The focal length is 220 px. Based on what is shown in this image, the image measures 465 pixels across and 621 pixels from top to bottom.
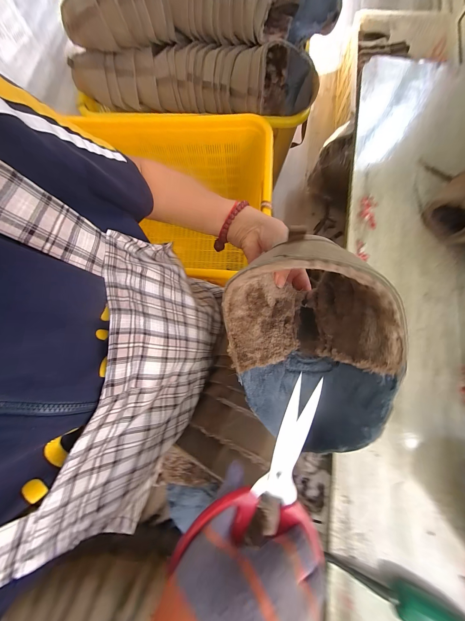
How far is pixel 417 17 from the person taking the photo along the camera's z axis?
3.600 ft

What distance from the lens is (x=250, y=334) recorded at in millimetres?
256

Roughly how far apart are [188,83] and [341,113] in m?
0.863

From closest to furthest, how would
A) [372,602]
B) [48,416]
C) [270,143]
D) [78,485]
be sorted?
[48,416]
[78,485]
[372,602]
[270,143]

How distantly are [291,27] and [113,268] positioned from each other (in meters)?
0.884

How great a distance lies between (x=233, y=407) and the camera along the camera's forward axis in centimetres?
30.7

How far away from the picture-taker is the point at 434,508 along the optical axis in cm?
36.2

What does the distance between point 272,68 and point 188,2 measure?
30.8 centimetres

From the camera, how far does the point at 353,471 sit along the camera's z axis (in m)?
0.370

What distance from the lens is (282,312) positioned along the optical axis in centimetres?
28.4

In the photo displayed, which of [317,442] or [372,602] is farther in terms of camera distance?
[372,602]

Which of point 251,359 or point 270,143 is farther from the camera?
point 270,143

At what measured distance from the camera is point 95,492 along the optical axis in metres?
0.188

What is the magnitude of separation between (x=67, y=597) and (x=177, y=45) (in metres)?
1.443

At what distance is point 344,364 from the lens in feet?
0.767

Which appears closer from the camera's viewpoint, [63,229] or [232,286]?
[63,229]

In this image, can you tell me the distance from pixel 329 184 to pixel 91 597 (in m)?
1.383

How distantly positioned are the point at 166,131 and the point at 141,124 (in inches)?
3.01

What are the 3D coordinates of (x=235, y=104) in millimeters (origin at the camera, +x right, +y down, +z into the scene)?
(10, -661, 719)

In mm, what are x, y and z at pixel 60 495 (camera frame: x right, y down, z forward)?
(-126, 135, 164)

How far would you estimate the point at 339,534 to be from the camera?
1.159ft

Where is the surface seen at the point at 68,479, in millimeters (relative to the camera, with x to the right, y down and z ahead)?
(-122, 125, 166)

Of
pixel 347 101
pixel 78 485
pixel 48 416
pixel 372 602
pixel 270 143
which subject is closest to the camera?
pixel 48 416
